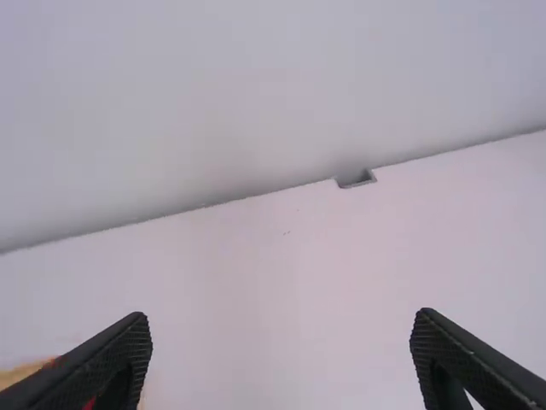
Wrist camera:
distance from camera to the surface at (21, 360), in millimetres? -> Maybe 374 millimetres.
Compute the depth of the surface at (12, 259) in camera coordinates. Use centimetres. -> 47.8 centimetres.
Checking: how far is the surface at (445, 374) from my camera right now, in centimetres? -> The camera is 8.0 centimetres from the surface at (445, 374).
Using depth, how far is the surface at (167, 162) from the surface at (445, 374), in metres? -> approx 0.470 metres
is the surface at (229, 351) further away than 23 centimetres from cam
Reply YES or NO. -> YES
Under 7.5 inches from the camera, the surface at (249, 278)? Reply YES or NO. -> NO
